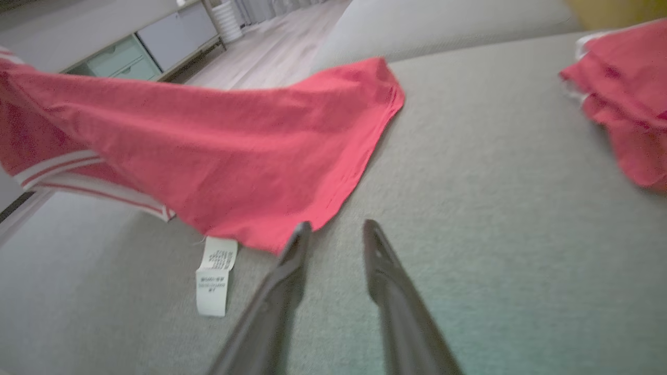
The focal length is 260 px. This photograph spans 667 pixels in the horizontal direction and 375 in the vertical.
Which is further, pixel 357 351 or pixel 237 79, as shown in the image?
pixel 237 79

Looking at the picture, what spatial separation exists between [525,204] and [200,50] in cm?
301.6

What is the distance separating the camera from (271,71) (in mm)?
1770

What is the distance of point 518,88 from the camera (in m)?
0.241

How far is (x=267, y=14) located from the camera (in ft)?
10.837

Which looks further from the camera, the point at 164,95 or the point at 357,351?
the point at 164,95

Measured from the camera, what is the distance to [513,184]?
17.6 centimetres

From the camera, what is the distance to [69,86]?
189mm

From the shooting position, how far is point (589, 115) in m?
0.194

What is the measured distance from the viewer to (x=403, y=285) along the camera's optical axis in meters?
0.079

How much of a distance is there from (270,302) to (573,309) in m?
0.153

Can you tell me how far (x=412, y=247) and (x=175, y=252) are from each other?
0.210 m

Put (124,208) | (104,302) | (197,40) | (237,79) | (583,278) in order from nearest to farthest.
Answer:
(583,278) → (104,302) → (124,208) → (237,79) → (197,40)

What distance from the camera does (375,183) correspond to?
0.210 meters

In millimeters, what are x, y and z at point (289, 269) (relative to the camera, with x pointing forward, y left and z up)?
(91, 16, -22)

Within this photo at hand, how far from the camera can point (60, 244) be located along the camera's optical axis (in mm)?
314

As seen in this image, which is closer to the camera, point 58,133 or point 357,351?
point 357,351

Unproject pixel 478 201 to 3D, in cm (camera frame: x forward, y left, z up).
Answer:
(17.6, -10.0, 0.4)

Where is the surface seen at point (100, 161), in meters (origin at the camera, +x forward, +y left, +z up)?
(0.228, 0.214, 0.042)

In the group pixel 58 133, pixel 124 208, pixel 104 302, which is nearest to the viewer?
pixel 58 133

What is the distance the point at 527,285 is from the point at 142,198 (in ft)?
1.060

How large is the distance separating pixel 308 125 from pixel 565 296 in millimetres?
228

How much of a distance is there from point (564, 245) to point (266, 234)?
0.197m
